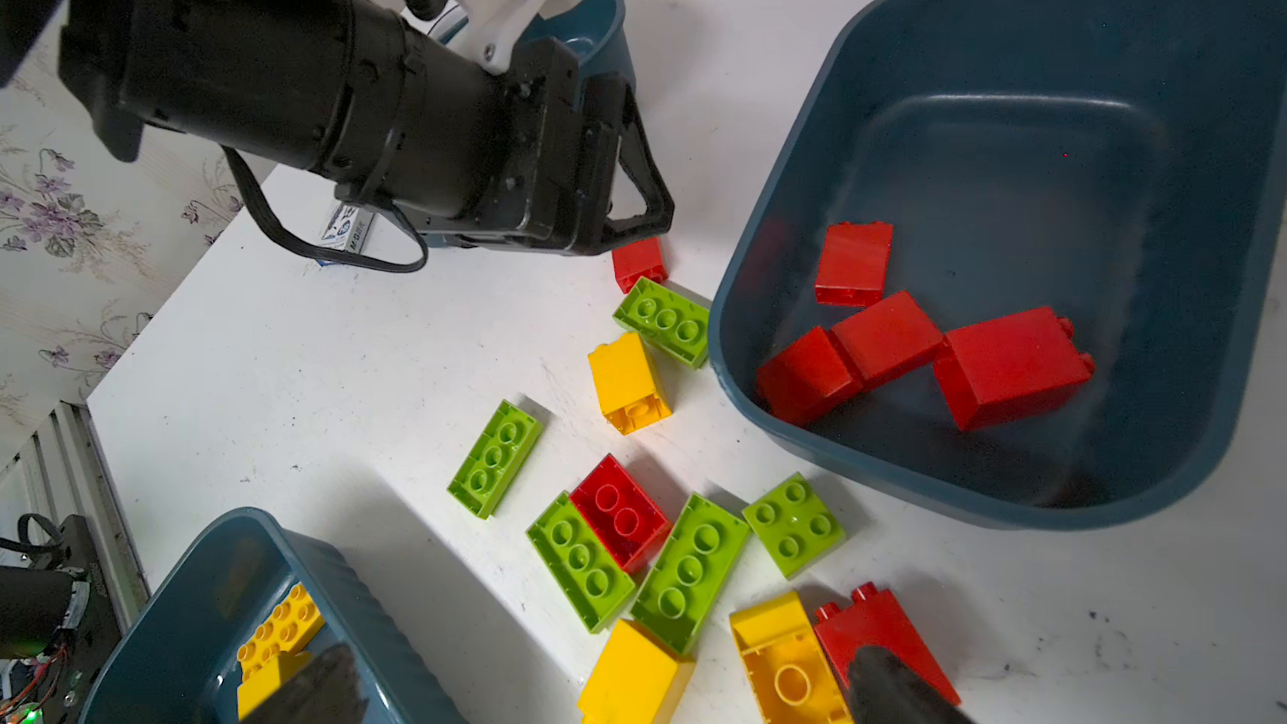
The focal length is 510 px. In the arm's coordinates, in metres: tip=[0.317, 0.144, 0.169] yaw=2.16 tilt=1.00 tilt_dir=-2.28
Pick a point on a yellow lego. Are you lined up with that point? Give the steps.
Yellow lego: at (788, 670)
Spot straight below the gripper: (734, 664)
Error right in the picture ≈ 0.024 m
Error up in the picture ≈ -0.002 m
Picture right, in the arm's axes = (cos(yaw), sin(yaw)) = (cos(2.16), sin(2.16)) = (-0.556, 0.831)
Picture up, in the arm's axes = (-sin(yaw), cos(yaw)) = (-0.831, -0.556)
Move = error right × picture right + error up × picture up = 0.024 × (-0.556, 0.831) + (-0.002) × (-0.831, -0.556) = (-0.012, 0.021) m
New position = tip + move = (0.317, 0.144) + (-0.012, 0.021) = (0.305, 0.165) m
Length of the move = √((-0.012)² + 0.021²) = 0.024 m
Lined up (within 0.02 m)? 0.024 ≥ 0.02, so no
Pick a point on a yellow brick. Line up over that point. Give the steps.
Yellow brick: at (626, 387)
Spot straight below the gripper: (734, 664)
Error right in the picture ≈ -0.036 m
Error up in the picture ≈ 0.124 m
Picture right, in the arm's axes = (cos(yaw), sin(yaw)) = (cos(2.16), sin(2.16)) = (-0.556, 0.831)
Picture up, in the arm's axes = (-sin(yaw), cos(yaw)) = (-0.831, -0.556)
Move = error right × picture right + error up × picture up = -0.036 × (-0.556, 0.831) + 0.124 × (-0.831, -0.556) = (-0.083, -0.099) m
New position = tip + move = (0.317, 0.144) + (-0.083, -0.099) = (0.234, 0.045) m
Length of the move = √((-0.083)² + (-0.099)²) = 0.129 m
Lined up before the move (within 0.02 m)? 0.129 ≥ 0.02, so no
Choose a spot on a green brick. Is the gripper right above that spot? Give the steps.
Green brick: at (697, 557)
Spot straight below the gripper: (734, 664)
Error right in the picture ≈ -0.011 m
Error up in the picture ≈ 0.043 m
Picture right, in the arm's axes = (cos(yaw), sin(yaw)) = (cos(2.16), sin(2.16)) = (-0.556, 0.831)
Picture up, in the arm's axes = (-sin(yaw), cos(yaw)) = (-0.831, -0.556)
Move = error right × picture right + error up × picture up = -0.011 × (-0.556, 0.831) + 0.043 × (-0.831, -0.556) = (-0.030, -0.033) m
New position = tip + move = (0.317, 0.144) + (-0.030, -0.033) = (0.287, 0.111) m
Length of the move = √((-0.030)² + (-0.033)²) = 0.045 m
Lined up (within 0.02 m)? 0.045 ≥ 0.02, so no
